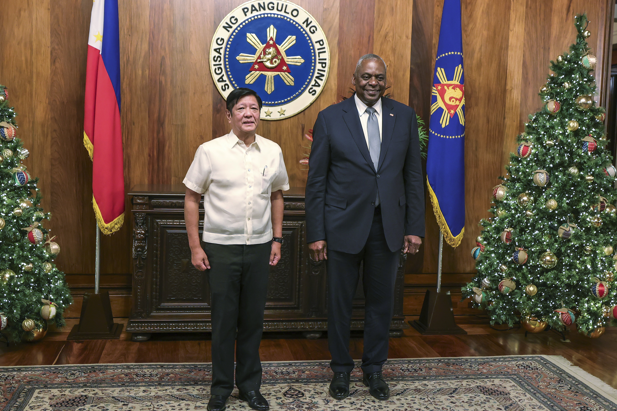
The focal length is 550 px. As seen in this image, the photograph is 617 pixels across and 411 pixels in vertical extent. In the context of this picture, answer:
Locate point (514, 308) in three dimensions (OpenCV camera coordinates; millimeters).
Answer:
(1418, 708, 3796)

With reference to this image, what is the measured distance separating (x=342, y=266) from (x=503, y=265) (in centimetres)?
161

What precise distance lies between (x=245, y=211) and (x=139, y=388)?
1.12 m

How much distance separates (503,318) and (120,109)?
295cm

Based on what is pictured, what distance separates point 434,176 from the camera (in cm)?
383

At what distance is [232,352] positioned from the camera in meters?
2.54

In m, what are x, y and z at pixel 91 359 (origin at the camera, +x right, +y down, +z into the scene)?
(-1.25, 0.89, 3.15)

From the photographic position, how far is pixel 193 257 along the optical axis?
2426 mm

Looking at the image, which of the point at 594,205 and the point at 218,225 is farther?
the point at 594,205

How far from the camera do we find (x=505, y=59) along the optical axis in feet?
14.3

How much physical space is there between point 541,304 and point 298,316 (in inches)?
65.3

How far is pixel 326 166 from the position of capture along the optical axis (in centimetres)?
265

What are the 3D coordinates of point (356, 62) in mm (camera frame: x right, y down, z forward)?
(359, -1070, 4091)

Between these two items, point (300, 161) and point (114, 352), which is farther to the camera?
point (300, 161)

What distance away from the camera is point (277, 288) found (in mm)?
3624

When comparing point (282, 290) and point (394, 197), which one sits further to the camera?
point (282, 290)

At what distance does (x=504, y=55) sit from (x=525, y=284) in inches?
71.7

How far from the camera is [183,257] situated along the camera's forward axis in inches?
138

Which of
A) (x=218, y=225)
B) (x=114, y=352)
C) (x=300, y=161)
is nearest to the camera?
(x=218, y=225)

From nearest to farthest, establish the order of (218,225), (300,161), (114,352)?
1. (218,225)
2. (114,352)
3. (300,161)

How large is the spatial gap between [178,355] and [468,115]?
2.82 metres

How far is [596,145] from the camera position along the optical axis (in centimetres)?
363

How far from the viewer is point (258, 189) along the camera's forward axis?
2.42 metres
